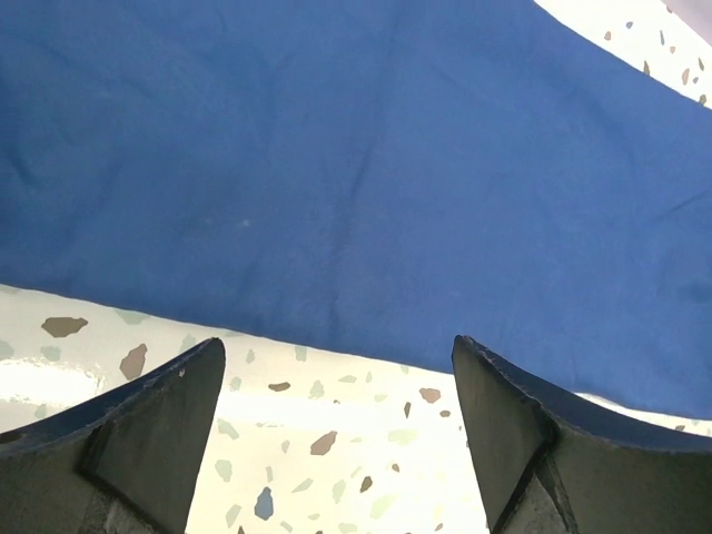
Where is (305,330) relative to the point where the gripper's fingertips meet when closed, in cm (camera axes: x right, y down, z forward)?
(-2.9, 1.5, 13.2)

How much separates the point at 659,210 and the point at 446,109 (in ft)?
0.900

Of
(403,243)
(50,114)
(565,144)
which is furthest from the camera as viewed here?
(565,144)

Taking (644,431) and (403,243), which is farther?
(403,243)

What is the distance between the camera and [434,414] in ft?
1.101

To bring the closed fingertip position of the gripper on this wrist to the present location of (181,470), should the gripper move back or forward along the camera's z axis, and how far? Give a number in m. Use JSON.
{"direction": "back", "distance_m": 0.038}

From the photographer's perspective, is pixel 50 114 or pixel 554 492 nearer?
pixel 554 492

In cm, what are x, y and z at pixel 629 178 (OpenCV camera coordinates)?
(25.7, -8.9, 41.5)

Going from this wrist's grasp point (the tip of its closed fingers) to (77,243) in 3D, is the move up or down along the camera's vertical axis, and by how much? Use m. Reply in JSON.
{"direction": "up", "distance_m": 0.038}

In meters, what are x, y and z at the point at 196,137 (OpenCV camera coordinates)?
(-0.096, -0.077, 0.249)

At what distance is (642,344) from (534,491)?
44.3cm

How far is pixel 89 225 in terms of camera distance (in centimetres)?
22.0

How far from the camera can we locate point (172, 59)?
0.794 feet

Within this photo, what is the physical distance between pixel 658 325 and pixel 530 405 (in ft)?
1.512

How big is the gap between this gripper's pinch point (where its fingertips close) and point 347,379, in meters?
0.162

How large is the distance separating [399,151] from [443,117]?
1.89 inches

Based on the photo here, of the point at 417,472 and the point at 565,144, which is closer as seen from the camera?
the point at 417,472

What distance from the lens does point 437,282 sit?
12.81 inches

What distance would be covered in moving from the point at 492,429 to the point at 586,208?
346mm

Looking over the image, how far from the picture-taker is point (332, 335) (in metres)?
0.290

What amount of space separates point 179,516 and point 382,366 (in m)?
0.213

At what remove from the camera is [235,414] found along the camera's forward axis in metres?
0.269

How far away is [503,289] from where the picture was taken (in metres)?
0.354

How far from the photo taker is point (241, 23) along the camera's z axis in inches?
10.11

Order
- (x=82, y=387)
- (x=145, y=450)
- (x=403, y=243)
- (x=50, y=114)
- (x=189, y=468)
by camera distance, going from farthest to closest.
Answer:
(x=403, y=243) → (x=82, y=387) → (x=50, y=114) → (x=189, y=468) → (x=145, y=450)

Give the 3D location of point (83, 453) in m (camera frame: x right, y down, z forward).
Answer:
(-0.046, 0.030, 0.071)

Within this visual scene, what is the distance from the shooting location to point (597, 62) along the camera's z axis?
390mm
